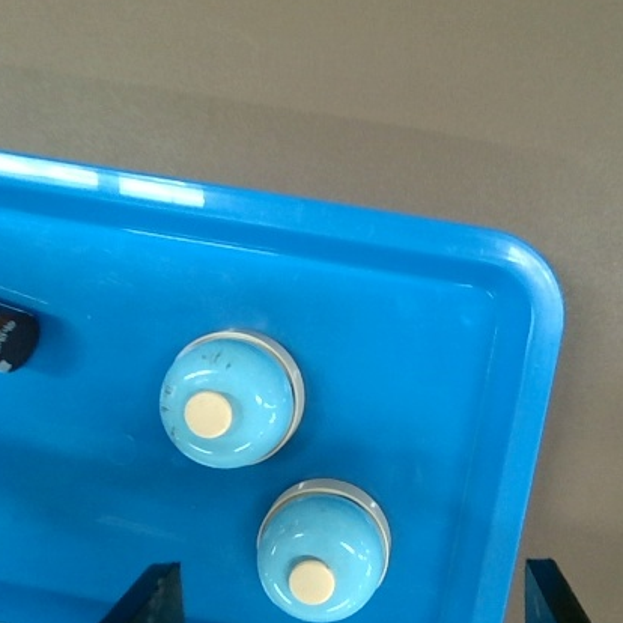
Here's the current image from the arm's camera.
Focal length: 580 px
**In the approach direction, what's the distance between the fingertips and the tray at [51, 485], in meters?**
0.131 meters.

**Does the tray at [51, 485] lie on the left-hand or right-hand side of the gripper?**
Left.

